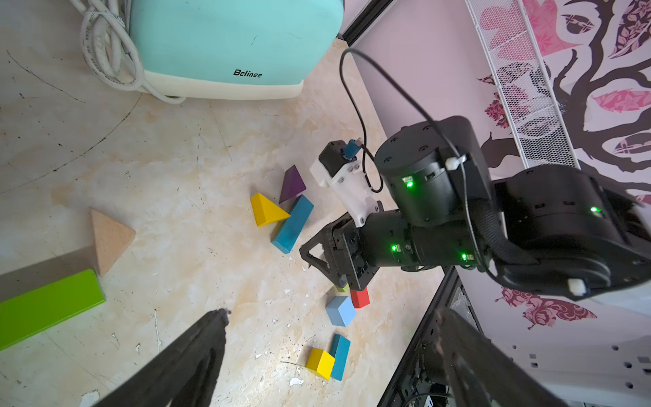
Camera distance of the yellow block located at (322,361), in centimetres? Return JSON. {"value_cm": 31}
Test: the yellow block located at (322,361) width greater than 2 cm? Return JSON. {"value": true}
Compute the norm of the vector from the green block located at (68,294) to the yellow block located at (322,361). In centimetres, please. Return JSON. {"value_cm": 27}
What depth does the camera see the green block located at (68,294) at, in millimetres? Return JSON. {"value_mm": 176}
